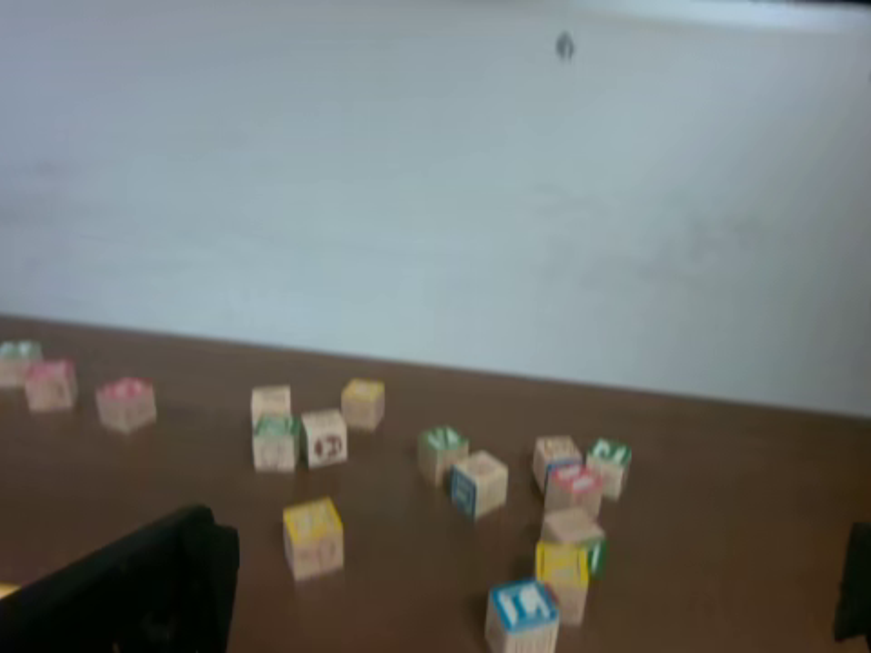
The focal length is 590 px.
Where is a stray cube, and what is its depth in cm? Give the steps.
Pixel: (311, 525)
Endpoints: (306, 505), (322, 574)
Size in pixels = √((322 - 306)² + (574 - 505)²) = 71 px
Real size ≈ 4.3 cm
Depth = focal length × real size / size in pixels = 590 × 4.3 / 71 = 35.7 cm
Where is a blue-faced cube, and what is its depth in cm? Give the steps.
Pixel: (476, 472)
Endpoints: (479, 452), (479, 516)
Size in pixels = 516 - 452 = 64 px
Real size ≈ 4.5 cm
Depth = focal length × real size / size in pixels = 590 × 4.5 / 64 = 41.5 cm
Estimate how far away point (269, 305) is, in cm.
65.1
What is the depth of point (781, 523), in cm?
45.1
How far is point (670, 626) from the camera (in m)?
0.350
